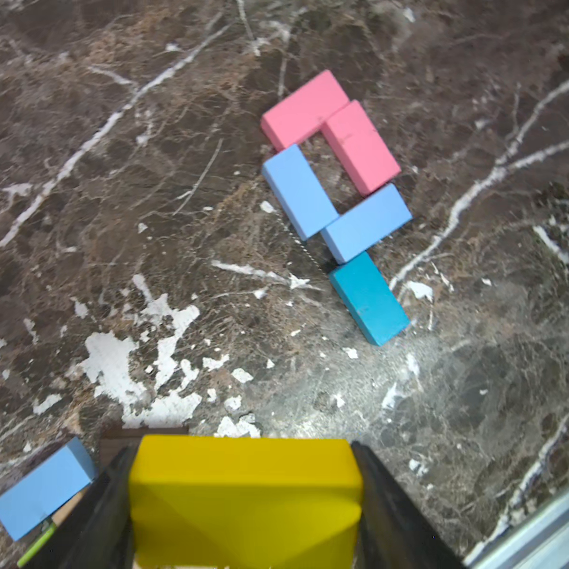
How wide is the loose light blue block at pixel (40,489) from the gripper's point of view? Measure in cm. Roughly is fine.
The width of the loose light blue block at pixel (40,489) is 3 centimetres.
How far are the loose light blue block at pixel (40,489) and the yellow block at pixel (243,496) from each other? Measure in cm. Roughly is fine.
The distance of the loose light blue block at pixel (40,489) from the yellow block at pixel (243,496) is about 21 centimetres.
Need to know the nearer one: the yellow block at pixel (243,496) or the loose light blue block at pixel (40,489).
Of the yellow block at pixel (243,496) and the loose light blue block at pixel (40,489), the lower depth value goes to the yellow block.
